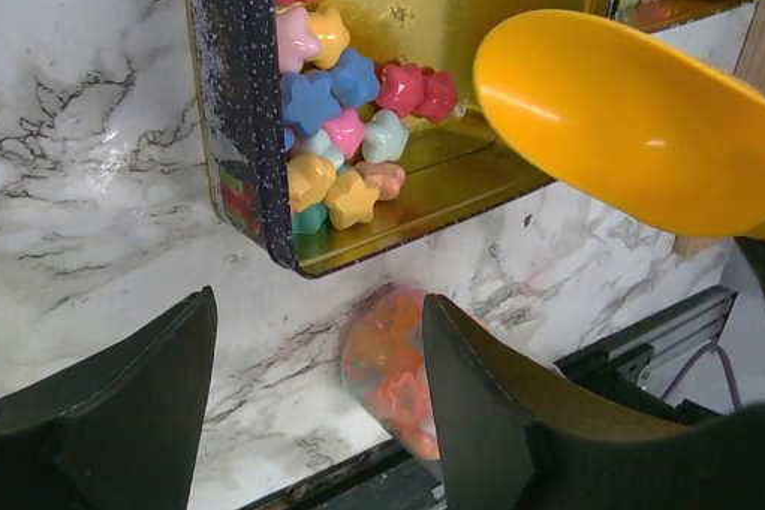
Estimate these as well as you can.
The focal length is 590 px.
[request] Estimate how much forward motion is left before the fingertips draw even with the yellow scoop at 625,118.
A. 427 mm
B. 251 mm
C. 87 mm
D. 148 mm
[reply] C.
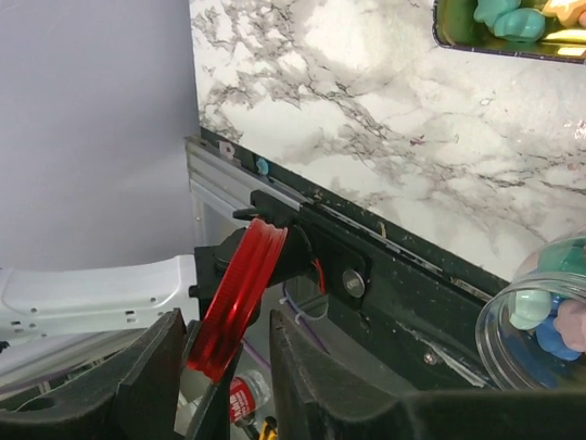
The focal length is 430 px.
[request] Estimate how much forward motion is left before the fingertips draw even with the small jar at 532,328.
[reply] 25 mm.
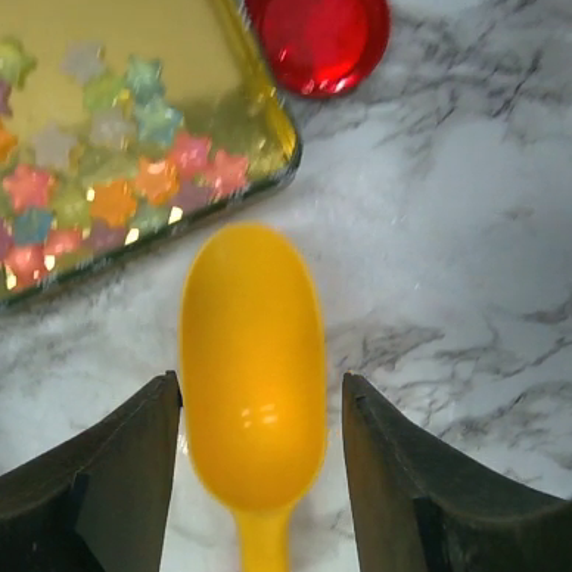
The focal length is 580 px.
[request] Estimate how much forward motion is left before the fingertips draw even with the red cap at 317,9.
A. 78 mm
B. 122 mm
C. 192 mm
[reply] C.
